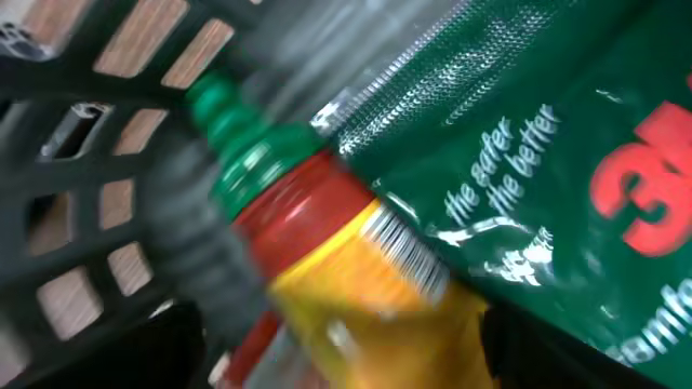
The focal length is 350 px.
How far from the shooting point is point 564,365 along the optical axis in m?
0.064

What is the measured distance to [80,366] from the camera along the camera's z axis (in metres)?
0.060

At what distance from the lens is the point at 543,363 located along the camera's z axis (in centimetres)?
7.1

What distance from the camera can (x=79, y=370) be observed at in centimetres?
5.9

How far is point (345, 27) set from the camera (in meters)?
0.130

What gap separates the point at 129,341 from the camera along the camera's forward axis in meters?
0.069

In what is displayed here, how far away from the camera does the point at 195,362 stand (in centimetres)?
9.3

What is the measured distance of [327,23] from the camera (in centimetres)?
13.0

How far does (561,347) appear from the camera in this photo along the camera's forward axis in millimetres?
67
